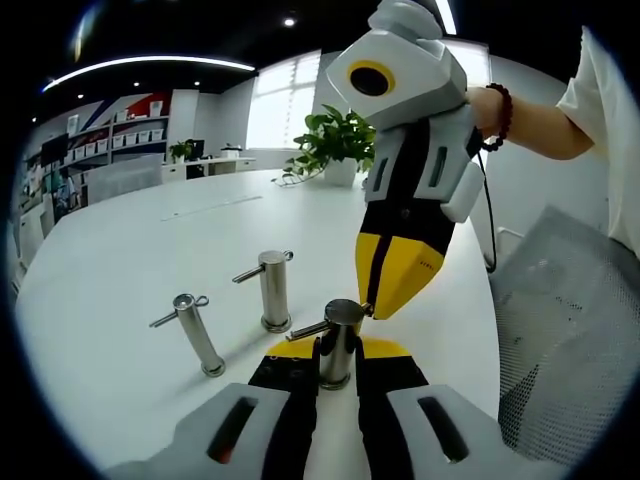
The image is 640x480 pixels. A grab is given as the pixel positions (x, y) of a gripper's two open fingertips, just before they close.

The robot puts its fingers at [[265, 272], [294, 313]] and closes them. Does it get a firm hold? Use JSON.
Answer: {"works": true}

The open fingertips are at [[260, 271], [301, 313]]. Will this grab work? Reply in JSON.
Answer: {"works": true}

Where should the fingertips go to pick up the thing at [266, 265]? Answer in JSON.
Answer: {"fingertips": [[225, 318], [299, 274]]}

